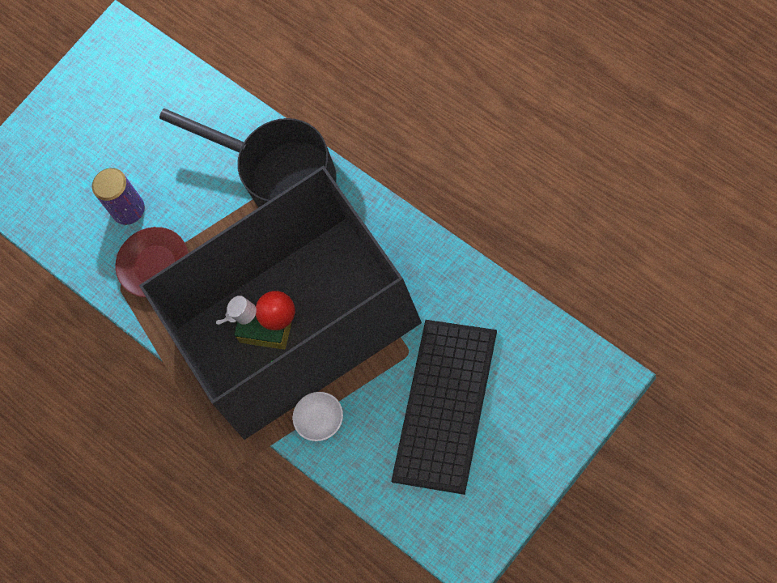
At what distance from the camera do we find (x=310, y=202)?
116.79 inches

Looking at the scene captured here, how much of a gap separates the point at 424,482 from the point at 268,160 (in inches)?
27.76

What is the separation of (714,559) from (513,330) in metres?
0.834

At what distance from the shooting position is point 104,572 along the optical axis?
12.058 feet

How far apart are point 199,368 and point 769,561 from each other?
1.297 m

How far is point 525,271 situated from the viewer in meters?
3.767

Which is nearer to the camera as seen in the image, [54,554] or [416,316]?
[416,316]

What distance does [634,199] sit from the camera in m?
3.787

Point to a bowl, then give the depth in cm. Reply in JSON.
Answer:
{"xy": [317, 416], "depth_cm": 296.4}

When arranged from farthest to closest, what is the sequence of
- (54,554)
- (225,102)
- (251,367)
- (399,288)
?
(54,554) → (225,102) → (251,367) → (399,288)

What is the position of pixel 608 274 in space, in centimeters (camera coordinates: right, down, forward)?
(49.1, -3.7, 373.2)

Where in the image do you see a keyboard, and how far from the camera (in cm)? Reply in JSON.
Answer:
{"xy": [444, 406], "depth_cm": 292.0}

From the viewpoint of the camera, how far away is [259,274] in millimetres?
3080

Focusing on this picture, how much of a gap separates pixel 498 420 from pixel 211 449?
102.2 cm

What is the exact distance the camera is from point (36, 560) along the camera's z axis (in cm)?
371.1

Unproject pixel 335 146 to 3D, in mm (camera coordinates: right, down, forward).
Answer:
(-126, -345, 3960)

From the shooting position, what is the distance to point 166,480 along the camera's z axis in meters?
3.729

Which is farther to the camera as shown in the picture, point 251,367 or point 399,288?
point 251,367

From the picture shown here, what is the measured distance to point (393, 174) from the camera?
3908 millimetres
